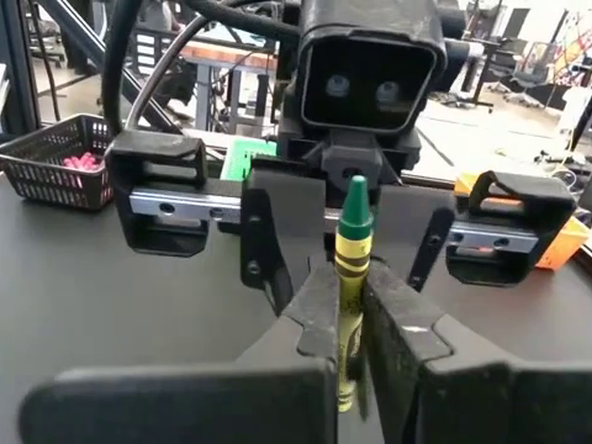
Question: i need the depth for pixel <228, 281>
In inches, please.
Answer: I'd say 14.2 in.

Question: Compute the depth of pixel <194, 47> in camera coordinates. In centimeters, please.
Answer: Pixel <194, 47> sits about 157.9 cm away.

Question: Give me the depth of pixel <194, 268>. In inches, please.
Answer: I'd estimate 14.6 in.

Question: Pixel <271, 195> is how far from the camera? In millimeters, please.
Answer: The depth is 142 mm.

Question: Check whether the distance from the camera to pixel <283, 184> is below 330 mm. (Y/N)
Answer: Y

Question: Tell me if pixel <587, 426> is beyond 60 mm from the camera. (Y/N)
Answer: N

